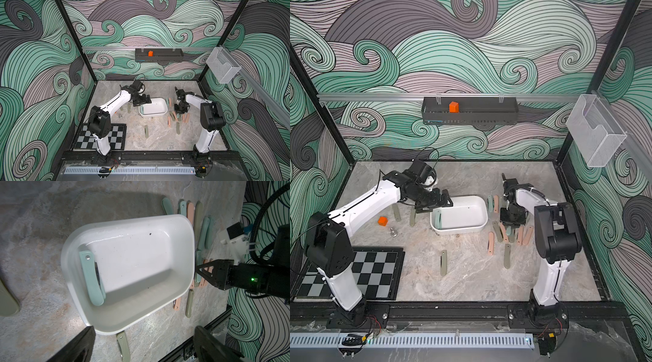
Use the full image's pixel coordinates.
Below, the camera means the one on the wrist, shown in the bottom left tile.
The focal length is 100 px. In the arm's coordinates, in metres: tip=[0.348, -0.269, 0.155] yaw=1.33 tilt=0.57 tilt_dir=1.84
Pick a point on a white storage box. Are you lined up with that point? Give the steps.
White storage box: pixel (180, 268)
Going straight down, the gripper lands at: (110, 286)
Offset right in the image ≈ 0.172 m
Offset up in the image ≈ 0.026 m
Image right, in the arm's axes = (cos(yaw), sin(yaw)) = (cos(1.33), sin(1.33)) = (0.238, 0.971)
Image up, in the arm's axes = (-sin(yaw), cos(yaw)) = (-0.971, 0.238)
Move = offset right × image right + offset up × image up = 0.172 × (0.238, 0.971) + 0.026 × (-0.971, 0.238) = (0.016, 0.173) m
New position = tip + move = (0.348, -0.269) + (0.016, 0.173) = (0.364, -0.096) m
Distance to move = √(0.016² + 0.173²) = 0.174 m
Lined up (within 0.02 m)? 0.174 ≥ 0.02, so no
